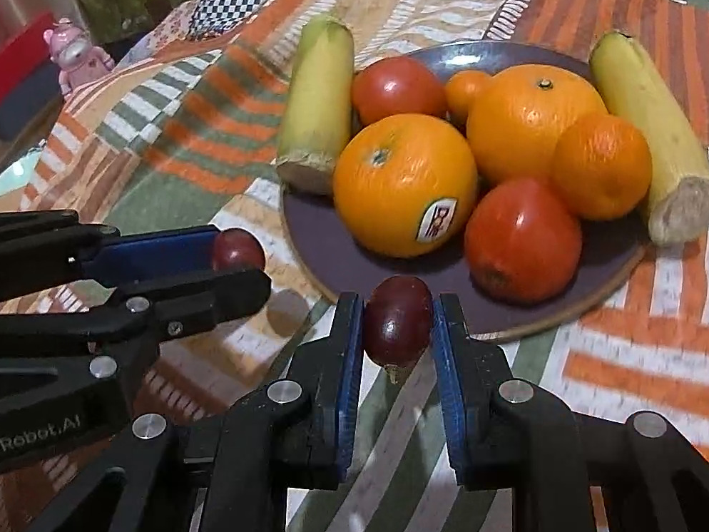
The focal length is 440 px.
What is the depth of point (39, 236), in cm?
12.2
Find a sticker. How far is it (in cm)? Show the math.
Pixel: (439, 216)
Opposite edges: (428, 243), (446, 198)
Size in the image = sqrt((446 - 428)**2 + (243 - 198)**2) = 48 px
Physical size ~ 1.9 cm
Distance from the camera = focal length * physical size / size in the image = 440 * 1.9 / 48 = 17.4 cm
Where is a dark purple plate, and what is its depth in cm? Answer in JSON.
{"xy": [336, 264], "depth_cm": 19.5}
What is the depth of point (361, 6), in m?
0.359
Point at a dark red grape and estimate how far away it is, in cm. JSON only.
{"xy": [237, 248], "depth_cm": 14.9}
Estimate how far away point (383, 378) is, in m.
0.162
